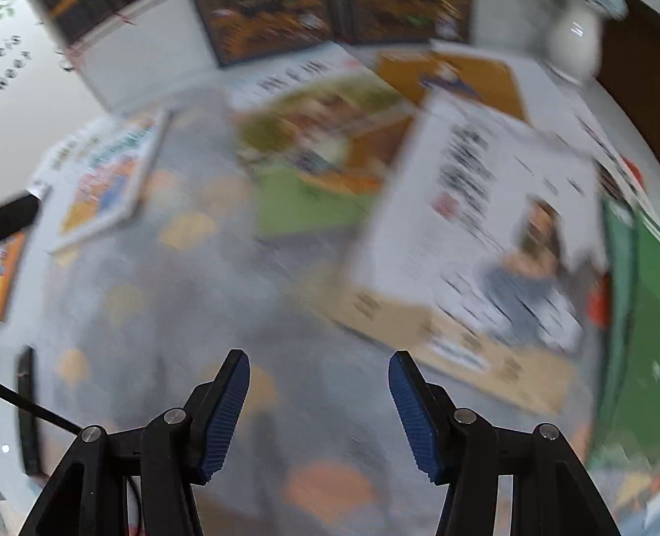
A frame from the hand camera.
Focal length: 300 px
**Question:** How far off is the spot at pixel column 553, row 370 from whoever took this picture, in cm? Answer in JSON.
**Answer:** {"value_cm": 14.7}

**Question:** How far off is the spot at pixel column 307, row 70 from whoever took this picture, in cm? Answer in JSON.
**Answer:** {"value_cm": 30.8}

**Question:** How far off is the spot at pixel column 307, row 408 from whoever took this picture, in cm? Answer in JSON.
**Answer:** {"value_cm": 16.7}

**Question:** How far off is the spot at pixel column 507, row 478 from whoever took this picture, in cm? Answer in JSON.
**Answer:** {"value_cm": 12.7}

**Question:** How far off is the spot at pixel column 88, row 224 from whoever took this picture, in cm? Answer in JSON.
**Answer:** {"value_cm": 26.9}

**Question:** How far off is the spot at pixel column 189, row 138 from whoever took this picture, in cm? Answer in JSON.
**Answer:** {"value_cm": 30.4}

